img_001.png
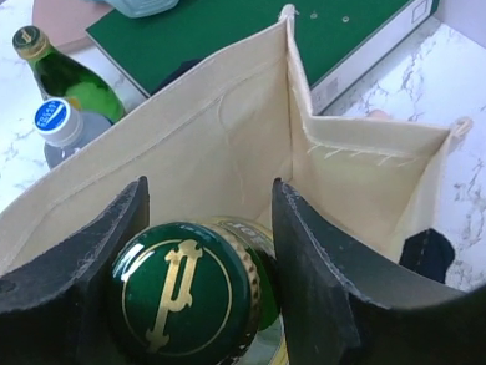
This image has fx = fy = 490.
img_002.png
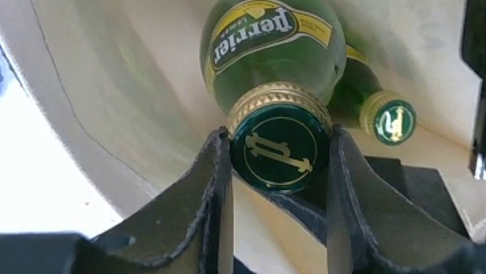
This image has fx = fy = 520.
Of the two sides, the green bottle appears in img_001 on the left.
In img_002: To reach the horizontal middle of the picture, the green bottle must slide left.
